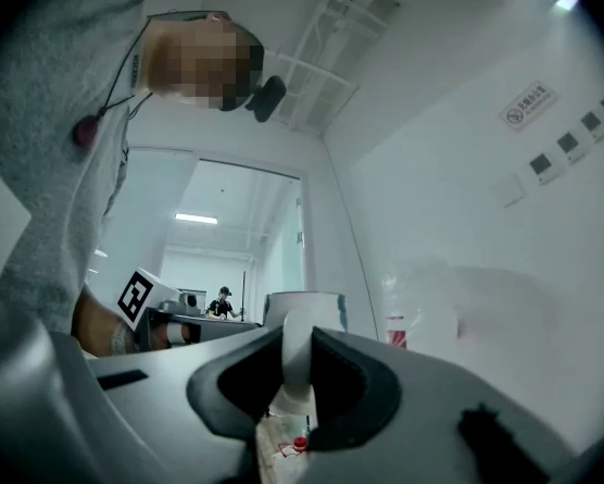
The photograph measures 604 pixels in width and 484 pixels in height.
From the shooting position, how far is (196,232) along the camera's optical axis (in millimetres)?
3703

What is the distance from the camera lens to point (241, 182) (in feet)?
9.53

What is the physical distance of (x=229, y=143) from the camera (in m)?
1.26

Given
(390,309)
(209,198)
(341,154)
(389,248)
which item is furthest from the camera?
(209,198)

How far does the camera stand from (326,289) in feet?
3.29

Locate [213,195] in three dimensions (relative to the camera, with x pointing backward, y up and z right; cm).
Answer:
(-305.9, 96.5, -182.0)

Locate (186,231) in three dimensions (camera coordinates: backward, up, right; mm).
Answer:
(-3617, 275, -2917)

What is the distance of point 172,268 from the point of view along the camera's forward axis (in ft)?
12.49

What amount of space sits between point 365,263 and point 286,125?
1742 millimetres

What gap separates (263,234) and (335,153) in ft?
9.98

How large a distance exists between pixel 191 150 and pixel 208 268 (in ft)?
12.42

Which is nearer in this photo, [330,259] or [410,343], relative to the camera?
[410,343]

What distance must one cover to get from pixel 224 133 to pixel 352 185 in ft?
4.18

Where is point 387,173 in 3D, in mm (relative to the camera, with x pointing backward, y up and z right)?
(-838, 390, 487)

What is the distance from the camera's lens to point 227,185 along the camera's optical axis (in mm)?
2930

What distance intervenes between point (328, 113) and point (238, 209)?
2.59 metres

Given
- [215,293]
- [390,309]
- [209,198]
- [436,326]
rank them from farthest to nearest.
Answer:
[215,293]
[209,198]
[390,309]
[436,326]

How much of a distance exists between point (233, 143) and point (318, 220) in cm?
104.3

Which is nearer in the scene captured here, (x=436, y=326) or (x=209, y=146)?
(x=436, y=326)

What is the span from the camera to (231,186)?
9.699 ft

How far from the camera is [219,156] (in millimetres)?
1168

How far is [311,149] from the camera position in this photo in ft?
5.17

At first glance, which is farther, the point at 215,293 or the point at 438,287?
the point at 215,293
